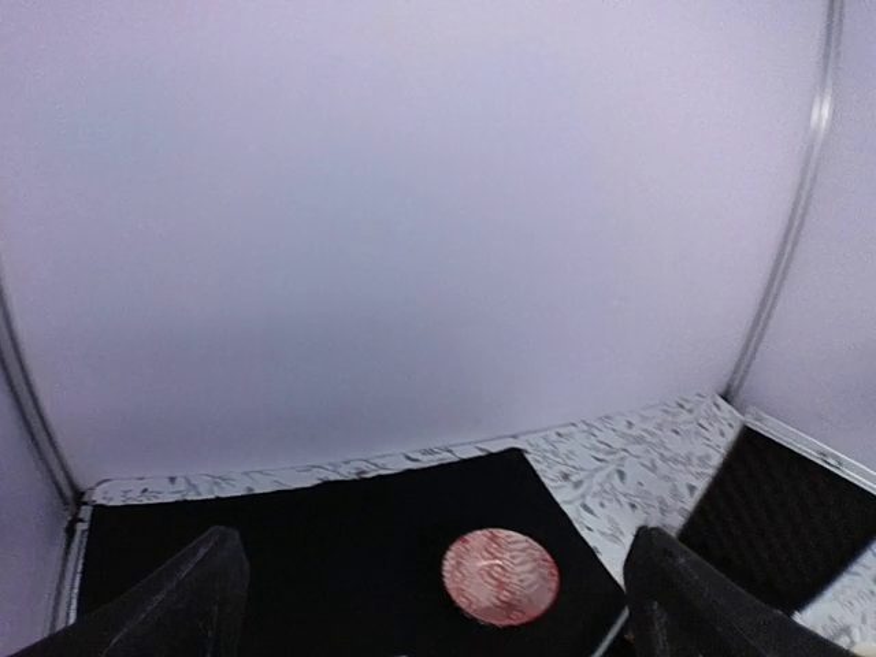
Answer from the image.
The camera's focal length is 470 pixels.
**Question:** Distance, please: fingertips to the red patterned bowl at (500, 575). Report lengths in centimeters. Format: JSON
**Answer:** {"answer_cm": 43.1}

